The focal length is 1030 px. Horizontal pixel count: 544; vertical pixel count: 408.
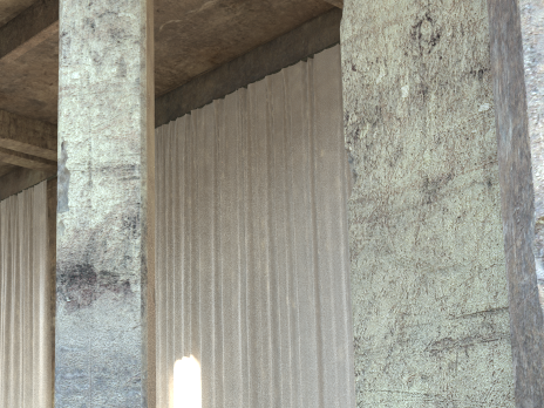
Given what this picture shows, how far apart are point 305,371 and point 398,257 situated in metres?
11.6

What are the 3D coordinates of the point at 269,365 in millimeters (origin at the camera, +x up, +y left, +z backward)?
(-2426, 37, -15467)

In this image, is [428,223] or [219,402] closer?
[428,223]

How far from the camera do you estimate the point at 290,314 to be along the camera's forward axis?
15332 millimetres

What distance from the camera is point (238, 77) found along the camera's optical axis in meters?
17.5

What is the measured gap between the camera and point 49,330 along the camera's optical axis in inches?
787

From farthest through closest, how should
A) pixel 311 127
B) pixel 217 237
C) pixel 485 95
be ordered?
pixel 217 237 > pixel 311 127 > pixel 485 95

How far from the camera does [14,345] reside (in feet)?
67.5

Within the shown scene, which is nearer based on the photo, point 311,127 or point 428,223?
point 428,223

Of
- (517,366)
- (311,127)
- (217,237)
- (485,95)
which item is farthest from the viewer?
(217,237)

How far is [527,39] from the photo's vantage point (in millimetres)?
2432

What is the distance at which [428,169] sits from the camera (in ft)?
11.5

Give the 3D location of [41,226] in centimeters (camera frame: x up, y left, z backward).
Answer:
(-44, 468, -2071)

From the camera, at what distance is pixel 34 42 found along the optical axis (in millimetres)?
15527

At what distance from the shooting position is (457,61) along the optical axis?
353 centimetres

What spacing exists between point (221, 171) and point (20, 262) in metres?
6.18

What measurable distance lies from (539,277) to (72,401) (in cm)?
178

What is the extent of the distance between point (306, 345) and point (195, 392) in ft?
8.11

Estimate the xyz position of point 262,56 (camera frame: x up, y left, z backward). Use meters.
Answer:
(2.35, 0.19, -17.18)

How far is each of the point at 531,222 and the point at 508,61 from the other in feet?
1.41

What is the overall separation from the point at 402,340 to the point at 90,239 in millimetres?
1135

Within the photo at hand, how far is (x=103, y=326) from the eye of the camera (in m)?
3.53

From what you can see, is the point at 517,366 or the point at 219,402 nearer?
the point at 517,366
